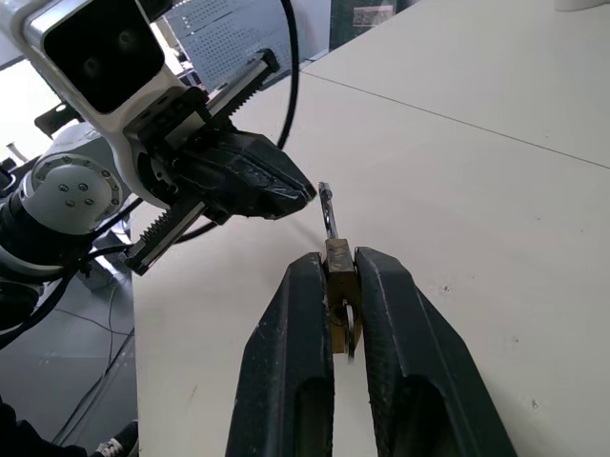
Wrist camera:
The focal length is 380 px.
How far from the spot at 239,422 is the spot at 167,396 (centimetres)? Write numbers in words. Twenty-three centimetres.
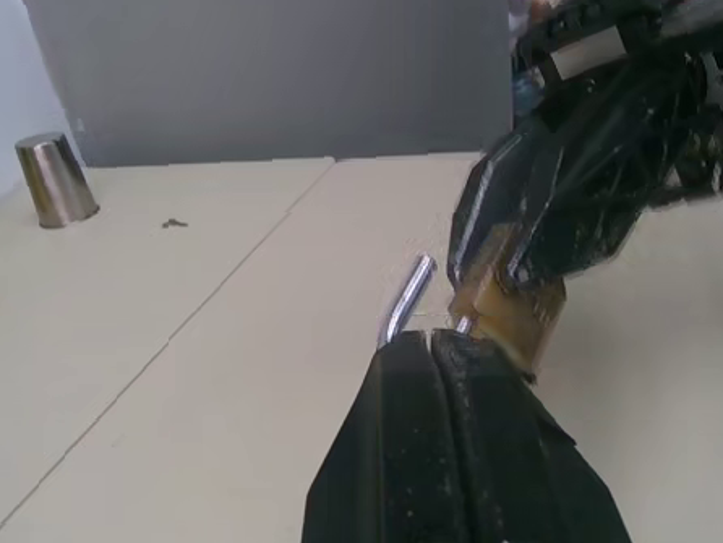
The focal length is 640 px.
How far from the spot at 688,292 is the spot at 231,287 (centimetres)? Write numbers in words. Twenty-eight centimetres.
